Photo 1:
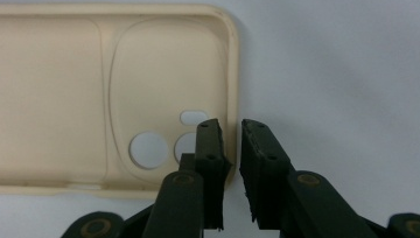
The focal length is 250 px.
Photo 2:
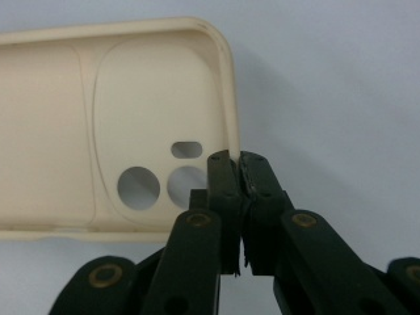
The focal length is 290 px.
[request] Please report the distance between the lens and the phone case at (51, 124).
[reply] 9.5 cm
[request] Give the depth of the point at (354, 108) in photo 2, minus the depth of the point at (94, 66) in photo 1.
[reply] 3.0 cm
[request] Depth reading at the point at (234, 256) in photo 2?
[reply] 7.2 cm
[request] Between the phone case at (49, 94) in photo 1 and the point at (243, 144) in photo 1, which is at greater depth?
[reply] the phone case at (49, 94) in photo 1
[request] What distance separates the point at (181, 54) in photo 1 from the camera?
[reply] 11.2 cm
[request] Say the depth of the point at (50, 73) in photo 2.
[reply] 9.1 cm
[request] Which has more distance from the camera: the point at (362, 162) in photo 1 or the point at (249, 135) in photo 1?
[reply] the point at (362, 162) in photo 1
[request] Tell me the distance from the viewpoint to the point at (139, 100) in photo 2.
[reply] 9.1 cm
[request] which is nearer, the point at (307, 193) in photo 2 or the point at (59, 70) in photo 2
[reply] the point at (59, 70) in photo 2
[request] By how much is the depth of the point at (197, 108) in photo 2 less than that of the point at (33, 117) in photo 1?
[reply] 2.7 cm
